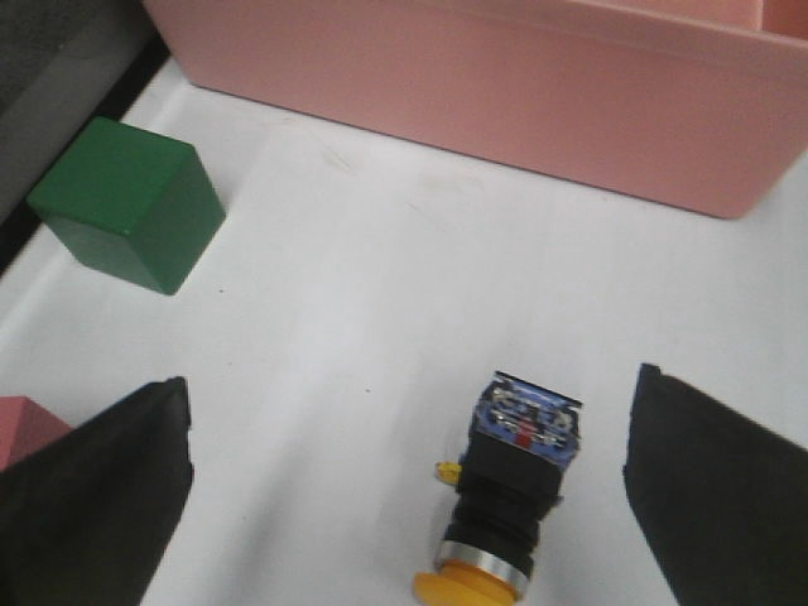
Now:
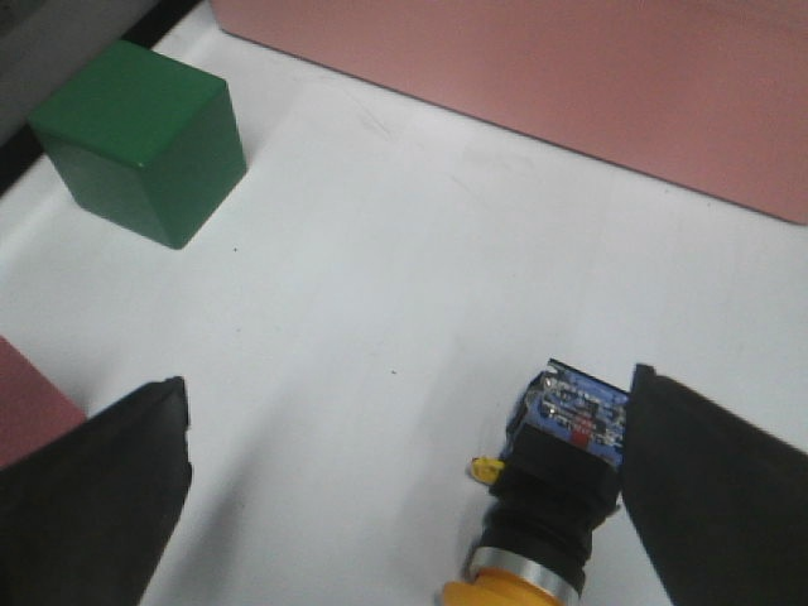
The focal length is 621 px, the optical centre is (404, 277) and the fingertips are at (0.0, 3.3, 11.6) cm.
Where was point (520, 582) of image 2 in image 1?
[476, 570]
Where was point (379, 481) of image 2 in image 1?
[360, 488]
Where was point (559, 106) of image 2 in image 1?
[501, 131]
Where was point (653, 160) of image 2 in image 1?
[590, 172]
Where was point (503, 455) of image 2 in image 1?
[461, 459]
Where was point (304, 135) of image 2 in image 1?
[274, 178]
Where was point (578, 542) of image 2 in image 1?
[525, 532]
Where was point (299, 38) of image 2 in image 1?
[263, 86]
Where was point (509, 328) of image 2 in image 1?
[467, 343]
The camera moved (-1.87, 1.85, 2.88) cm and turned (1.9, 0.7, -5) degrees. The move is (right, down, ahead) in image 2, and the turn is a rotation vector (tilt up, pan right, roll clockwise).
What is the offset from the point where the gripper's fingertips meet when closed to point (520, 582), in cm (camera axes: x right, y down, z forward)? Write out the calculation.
In image 1: (476, 570)
Lens distortion: small
Without the rotation = (476, 570) rotated by (-1.9, -0.7, 5) degrees = (442, 600)
Disparity in x = 442 − 520 = -78 px
Pixels from centre = 442 − 404 = 38 px
Depth = (focal length × move right − pixels from centre × move ahead) ÷ disparity = (621 × (-1.87) − 38 × 2.88) ÷ (-78) = (-1161.27 − 109.44) ÷ (-78) = -1270.71 ÷ (-78) = 16.3 cm
Right of the camera = (x − centre x) × depth ÷ focal length = (520 − 404) × 16.3 ÷ 621 = 3.0 cm
Down from the camera = (y − centre y) × depth ÷ focal length = (582 − 277) × 16.3 ÷ 621 = 8.0 cm
Offset = (right, down, depth) − fingertips = (3.0, 8.0, 16.3) − (0.0, 3.3, 11.6) = (3.0, 4.7, 4.7) cm
Between the fingers? no
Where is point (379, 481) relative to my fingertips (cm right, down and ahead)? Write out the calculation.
In image 1: (360, 488)
Lens distortion: small
Without the rotation = (360, 488) rotated by (-1.9, -0.7, 5) degrees = (332, 506)
Disparity in x = 332 − 379 = -47 px
Pixels from centre = 332 − 404 = -72 px
Depth = (focal length × move right − pixels from centre × move ahead) ÷ disparity = (621 × (-1.87) − (-72) × 2.88) ÷ (-47) = (-1161.27 − (-207.36)) ÷ (-47) = -953.91 ÷ (-47) = 20.3 cm
Right of the camera = (x − centre x) × depth ÷ focal length = (379 − 404) × 20.3 ÷ 621 = -0.8 cm
Down from the camera = (y − centre y) × depth ÷ focal length = (481 − 277) × 20.3 ÷ 621 = 6.7 cm
Offset = (right, down, depth) − fingertips = (-0.8, 6.7, 20.3) − (0.0, 3.3, 11.6) = (-0.8, 3.4, 8.7) cm
Between the fingers? no
